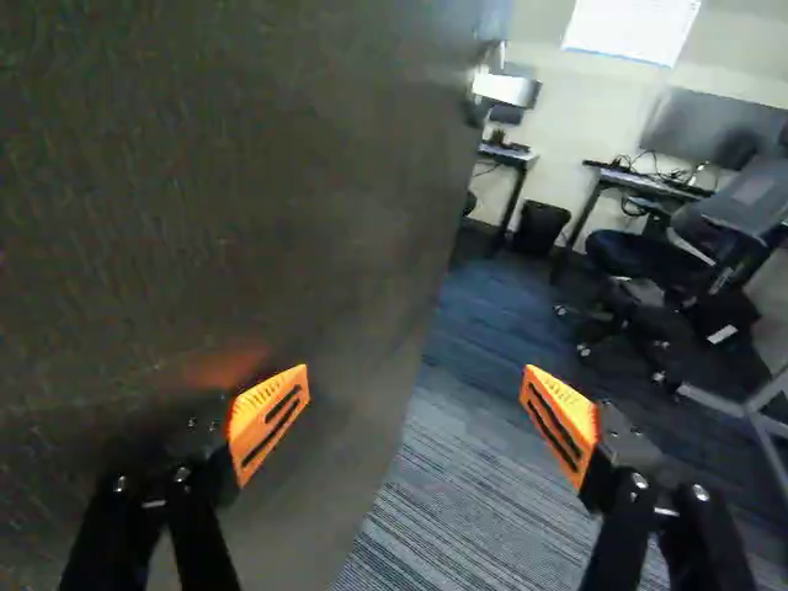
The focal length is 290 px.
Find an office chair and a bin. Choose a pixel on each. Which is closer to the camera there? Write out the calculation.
Office chair: pixel (671, 259), depth ≈ 134.3 cm
Bin: pixel (538, 228), depth ≈ 240.9 cm
Depths: 134.3 < 240.9
Answer: office chair
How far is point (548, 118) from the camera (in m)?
2.235
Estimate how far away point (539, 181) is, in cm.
246.5
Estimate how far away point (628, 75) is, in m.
1.904
